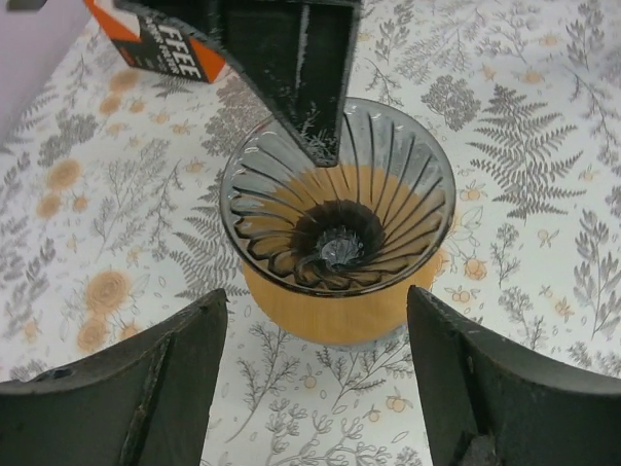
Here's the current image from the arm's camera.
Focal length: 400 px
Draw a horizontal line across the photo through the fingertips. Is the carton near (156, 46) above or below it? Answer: above
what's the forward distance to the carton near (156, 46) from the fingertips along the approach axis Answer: roughly 0.394m
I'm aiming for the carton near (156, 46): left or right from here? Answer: left
